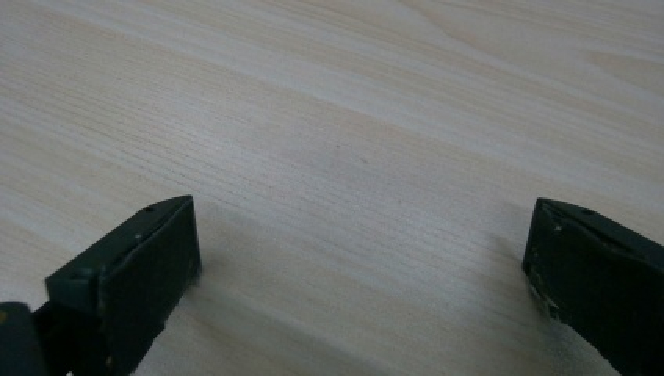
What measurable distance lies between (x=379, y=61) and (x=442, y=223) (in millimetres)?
73

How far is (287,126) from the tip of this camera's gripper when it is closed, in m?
0.042

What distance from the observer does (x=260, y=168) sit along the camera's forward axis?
0.118m

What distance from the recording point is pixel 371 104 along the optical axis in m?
0.130

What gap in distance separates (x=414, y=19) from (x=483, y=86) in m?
0.046

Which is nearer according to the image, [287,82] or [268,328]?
[268,328]

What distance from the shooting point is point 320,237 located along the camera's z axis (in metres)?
0.106

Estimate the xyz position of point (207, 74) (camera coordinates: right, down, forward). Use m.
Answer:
(-0.050, -0.046, 0.137)

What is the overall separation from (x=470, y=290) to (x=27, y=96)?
0.576ft

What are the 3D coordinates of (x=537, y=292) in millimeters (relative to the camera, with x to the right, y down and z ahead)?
(59, 29, 96)

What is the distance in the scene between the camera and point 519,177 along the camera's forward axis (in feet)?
0.382

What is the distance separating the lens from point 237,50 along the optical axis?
143 millimetres

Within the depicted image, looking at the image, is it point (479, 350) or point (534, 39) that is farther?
point (534, 39)

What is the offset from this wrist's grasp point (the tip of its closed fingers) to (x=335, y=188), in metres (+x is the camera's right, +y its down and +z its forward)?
(-0.007, -0.008, 0.002)

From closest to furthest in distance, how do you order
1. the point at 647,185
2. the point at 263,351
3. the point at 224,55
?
1. the point at 263,351
2. the point at 647,185
3. the point at 224,55

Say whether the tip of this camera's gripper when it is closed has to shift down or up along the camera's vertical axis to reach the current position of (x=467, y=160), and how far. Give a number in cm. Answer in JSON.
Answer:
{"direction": "up", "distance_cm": 1.8}

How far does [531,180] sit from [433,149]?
35 mm

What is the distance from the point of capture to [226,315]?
9.6 centimetres

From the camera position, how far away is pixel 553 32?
0.150m

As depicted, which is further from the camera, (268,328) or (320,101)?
(320,101)

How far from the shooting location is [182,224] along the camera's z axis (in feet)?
0.256

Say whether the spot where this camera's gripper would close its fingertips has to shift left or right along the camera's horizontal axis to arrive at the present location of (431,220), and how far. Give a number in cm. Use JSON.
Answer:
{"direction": "right", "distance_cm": 2.3}

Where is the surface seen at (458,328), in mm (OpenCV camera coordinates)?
(36, 39, 95)

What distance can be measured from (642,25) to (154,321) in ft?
0.715

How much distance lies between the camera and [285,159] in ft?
0.392

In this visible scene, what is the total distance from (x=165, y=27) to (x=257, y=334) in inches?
5.36

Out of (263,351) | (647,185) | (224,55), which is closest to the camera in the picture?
(263,351)
